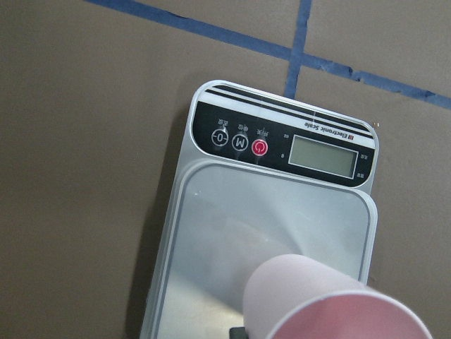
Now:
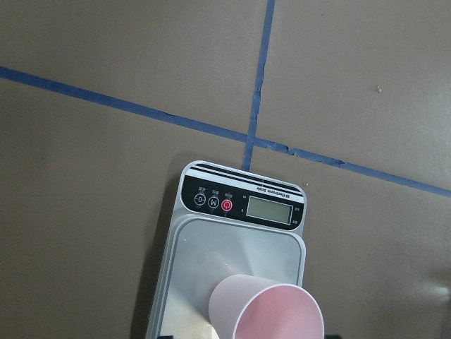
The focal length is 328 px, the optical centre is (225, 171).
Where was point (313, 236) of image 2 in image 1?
[385, 199]
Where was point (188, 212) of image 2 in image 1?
[202, 155]
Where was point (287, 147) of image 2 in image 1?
[350, 69]
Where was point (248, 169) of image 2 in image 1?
[292, 97]
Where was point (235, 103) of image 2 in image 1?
[274, 2]
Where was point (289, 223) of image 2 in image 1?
[351, 177]
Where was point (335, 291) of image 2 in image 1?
[414, 275]
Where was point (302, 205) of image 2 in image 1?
[372, 151]
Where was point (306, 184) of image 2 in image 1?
[376, 124]
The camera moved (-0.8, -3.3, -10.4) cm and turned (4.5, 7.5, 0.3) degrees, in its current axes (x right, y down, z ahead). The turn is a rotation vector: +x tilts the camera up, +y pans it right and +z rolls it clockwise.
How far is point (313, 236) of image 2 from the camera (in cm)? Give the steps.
In image 1: (385, 199)
Lens distortion: small
Without the rotation = (385, 199) rotated by (-4.5, -7.5, -0.3) degrees = (336, 222)
Disparity in x = 336 − 313 = 23 px
Pixels from centre = 336 − 225 = 111 px
Depth = (focal length × move right − pixels from centre × move ahead) / disparity = (328 × (-0.8) − 111 × (-10.4)) / 23 = (-262.4 − (-1154.4)) / 23 = 892 / 23 = 38.8 cm
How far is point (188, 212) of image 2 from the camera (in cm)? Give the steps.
In image 1: (202, 155)
Lens distortion: small
Without the rotation = (202, 155) rotated by (-4.5, -7.5, -0.3) degrees = (158, 181)
Disparity in y = 181 − 212 = -31 px
Pixels from centre = 181 − 171 = 10 px
Depth = (focal length × move down − pixels from centre × move ahead) / disparity = (328 × (-3.3) − 10 × (-10.4)) / (-31) = (-1082.4 − (-104)) / (-31) = -978.4 / (-31) = 31.6 cm
